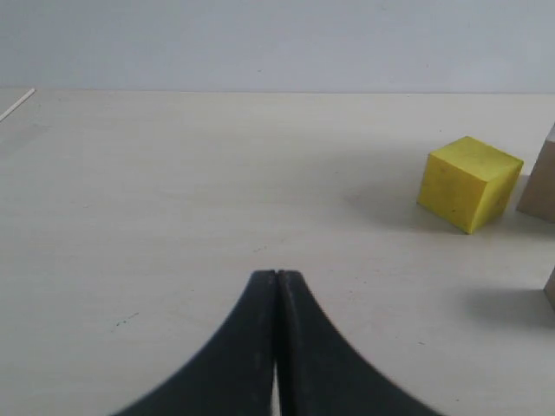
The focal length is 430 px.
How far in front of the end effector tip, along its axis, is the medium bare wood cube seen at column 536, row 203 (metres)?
About 0.289 m along the axis.
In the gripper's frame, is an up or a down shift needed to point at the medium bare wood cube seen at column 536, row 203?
Go down.
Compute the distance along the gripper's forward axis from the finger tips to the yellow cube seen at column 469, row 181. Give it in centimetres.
Roughly 25.3 cm ahead of the tips.
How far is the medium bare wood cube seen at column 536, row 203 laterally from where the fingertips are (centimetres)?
From here, 25.2 cm to the right.
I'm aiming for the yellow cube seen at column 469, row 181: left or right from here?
right
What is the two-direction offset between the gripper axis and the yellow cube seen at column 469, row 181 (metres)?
Go 0.167 m to the right and 0.054 m down.
